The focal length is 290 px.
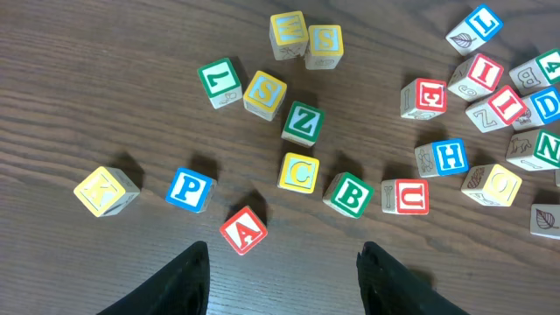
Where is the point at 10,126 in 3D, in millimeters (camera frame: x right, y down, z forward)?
(-248, -29, 257)

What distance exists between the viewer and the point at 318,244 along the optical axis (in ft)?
0.87

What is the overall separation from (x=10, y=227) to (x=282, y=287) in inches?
9.63

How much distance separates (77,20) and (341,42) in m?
0.26

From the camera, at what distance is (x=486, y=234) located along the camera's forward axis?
279 millimetres

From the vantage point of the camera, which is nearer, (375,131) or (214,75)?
(214,75)

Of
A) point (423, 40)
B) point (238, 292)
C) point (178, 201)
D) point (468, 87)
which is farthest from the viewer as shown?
point (423, 40)

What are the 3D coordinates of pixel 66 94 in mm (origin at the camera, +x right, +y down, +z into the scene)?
(-203, -60, 265)

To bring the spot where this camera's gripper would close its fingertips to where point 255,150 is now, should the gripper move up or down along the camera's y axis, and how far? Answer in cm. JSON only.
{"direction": "up", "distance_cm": 4.0}

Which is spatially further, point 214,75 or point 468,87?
point 468,87

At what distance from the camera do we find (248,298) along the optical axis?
0.25m

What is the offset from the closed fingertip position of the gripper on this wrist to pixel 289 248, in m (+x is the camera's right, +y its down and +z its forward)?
(0.008, 0.050, 0.167)

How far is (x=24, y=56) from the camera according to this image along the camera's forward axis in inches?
10.50

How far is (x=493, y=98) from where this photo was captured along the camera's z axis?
265mm

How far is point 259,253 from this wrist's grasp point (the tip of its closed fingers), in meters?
0.17

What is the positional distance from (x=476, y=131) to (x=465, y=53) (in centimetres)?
8.4

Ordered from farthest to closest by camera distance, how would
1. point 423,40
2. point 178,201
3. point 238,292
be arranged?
point 423,40, point 238,292, point 178,201

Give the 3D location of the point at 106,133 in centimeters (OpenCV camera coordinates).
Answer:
(-16.4, -2.3, 26.3)

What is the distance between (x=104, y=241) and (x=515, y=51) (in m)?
0.46

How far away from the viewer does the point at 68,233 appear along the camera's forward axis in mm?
249

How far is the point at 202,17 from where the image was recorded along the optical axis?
286mm

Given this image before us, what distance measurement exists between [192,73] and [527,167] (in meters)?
0.35

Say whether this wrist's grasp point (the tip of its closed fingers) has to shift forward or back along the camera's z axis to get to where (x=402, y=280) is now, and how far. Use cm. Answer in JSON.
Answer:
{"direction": "back", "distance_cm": 2.8}

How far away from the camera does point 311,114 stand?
0.818ft

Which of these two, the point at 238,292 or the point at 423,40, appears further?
the point at 423,40

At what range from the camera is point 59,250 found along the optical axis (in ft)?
0.81

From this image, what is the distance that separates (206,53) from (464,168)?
265mm
